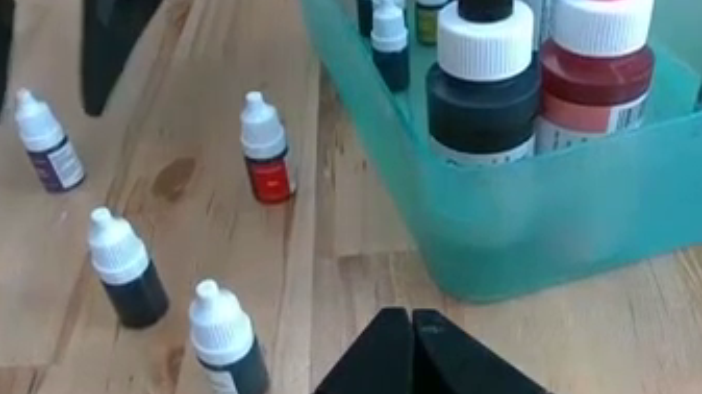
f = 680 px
Would turning the camera right swing it toward or away from the white cap at (221, 322)? -> away from
Between the white cap at (221, 322) and the image centre, which has the larger pixel x-coordinate, the centre or the object? -> the centre
For someone behind the camera facing the same way, is the teal bin at (532, 224) on their right-hand side? -> yes
